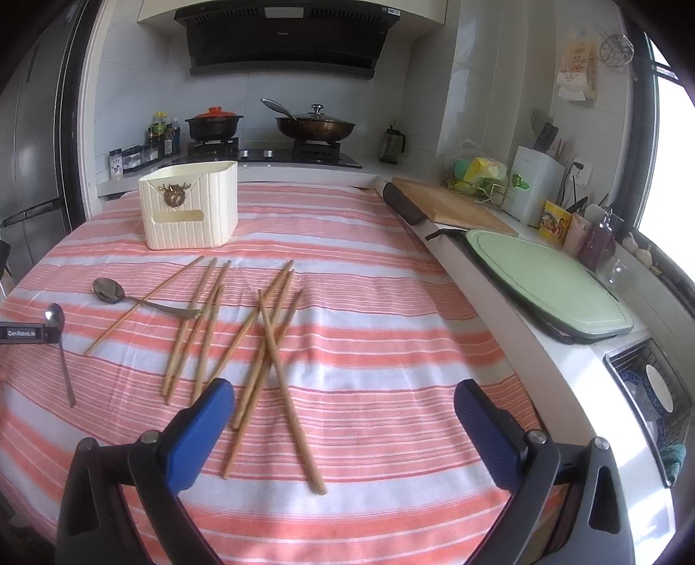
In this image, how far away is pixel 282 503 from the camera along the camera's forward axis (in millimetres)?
135

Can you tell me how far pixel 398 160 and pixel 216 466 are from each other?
132.2 cm

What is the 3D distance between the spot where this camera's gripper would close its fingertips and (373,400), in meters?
0.107

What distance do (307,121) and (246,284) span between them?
2.508 feet

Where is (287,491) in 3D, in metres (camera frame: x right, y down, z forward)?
(-0.037, 0.128, 0.144)

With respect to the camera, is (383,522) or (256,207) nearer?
(383,522)

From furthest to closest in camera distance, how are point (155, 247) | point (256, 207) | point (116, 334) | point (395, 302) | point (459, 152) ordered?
point (459, 152), point (256, 207), point (155, 247), point (395, 302), point (116, 334)

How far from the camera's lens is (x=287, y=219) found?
0.502 meters

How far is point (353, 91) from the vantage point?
102.4 centimetres

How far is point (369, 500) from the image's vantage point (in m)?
0.147

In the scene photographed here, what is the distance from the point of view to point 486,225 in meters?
0.458

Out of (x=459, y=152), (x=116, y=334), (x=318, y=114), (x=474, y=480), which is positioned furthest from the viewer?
(x=318, y=114)

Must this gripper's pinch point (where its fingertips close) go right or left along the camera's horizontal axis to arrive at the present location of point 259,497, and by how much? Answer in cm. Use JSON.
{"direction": "left", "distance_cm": 5.7}

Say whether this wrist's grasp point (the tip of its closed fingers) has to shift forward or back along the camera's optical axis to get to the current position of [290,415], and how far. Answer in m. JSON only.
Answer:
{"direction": "forward", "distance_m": 0.063}

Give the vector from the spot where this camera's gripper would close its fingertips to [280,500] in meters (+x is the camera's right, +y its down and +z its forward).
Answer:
(-0.042, 0.095, 0.008)

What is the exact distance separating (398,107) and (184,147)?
3.688 ft

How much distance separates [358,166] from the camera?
2.776 feet

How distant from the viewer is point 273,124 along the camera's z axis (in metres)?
1.084

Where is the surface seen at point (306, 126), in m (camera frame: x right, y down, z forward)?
(-0.129, -0.623, 0.806)

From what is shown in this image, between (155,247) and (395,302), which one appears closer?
(395,302)

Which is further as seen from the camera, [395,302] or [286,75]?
[286,75]

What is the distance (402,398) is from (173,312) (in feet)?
0.861

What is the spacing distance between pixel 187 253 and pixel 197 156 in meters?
0.748

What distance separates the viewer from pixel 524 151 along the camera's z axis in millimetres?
608

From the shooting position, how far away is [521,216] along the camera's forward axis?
2.223 ft

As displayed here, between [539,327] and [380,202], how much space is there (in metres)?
0.582

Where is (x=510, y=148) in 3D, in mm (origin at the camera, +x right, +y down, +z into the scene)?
(564, -511, 661)
